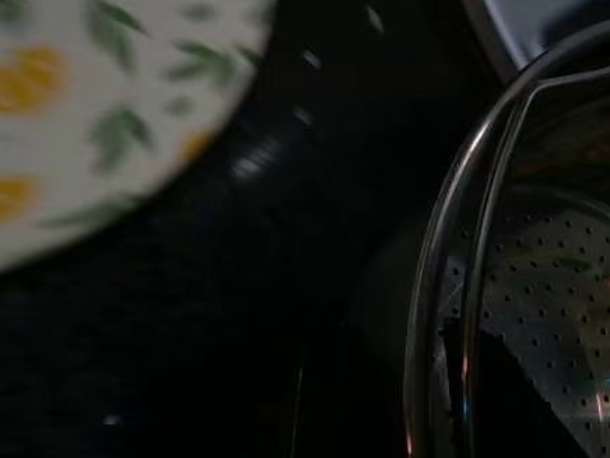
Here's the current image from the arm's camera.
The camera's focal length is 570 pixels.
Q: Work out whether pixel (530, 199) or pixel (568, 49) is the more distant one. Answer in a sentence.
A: It's pixel (530, 199).
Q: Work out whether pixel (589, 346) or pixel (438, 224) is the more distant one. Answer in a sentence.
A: It's pixel (589, 346).
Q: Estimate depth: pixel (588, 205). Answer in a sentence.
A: Its depth is about 17.3 cm.
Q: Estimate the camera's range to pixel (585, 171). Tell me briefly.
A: Depth: 16.2 cm.
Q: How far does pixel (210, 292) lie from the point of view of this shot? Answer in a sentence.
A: It's 17.5 cm away.
